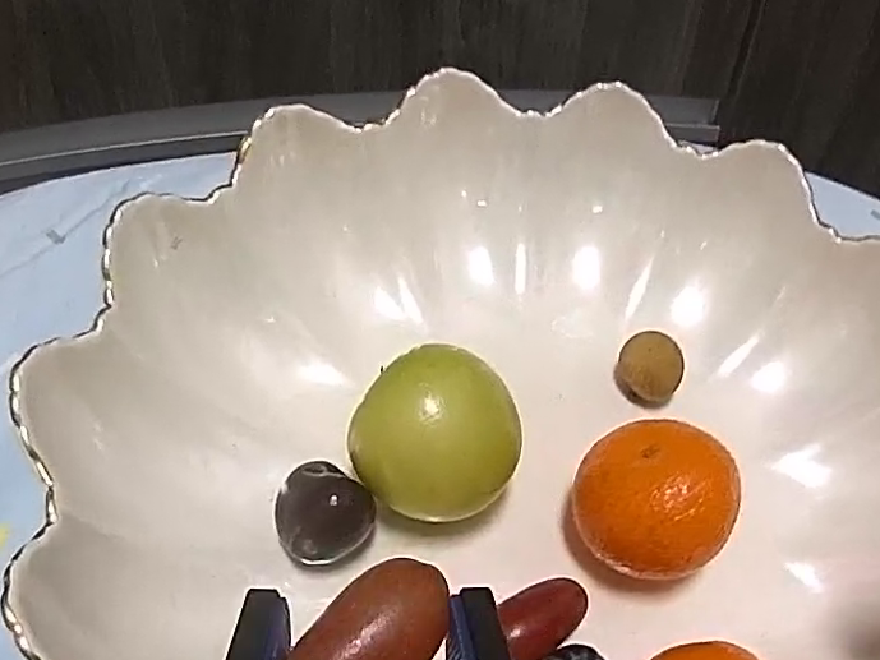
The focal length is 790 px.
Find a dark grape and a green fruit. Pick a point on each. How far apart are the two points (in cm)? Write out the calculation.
Dark grape: at (323, 511), depth ~ 20.9 cm
Green fruit: at (434, 432), depth ~ 20.2 cm
Difference in the image plane ~ 3.6 cm
Depth difference = 20.9 - 20.2 = 0.7 cm
Distance = sqrt(difference in the image plane**2 + depth difference**2) = sqrt(3.6**2 + 0.7**2) = 3.7 cm
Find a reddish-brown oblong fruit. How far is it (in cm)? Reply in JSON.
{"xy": [364, 654], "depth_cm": 11.2}
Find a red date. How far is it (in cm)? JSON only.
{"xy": [540, 615], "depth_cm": 19.8}
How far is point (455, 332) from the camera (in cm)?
27.4
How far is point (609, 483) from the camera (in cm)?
20.3
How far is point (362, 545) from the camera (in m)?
0.228
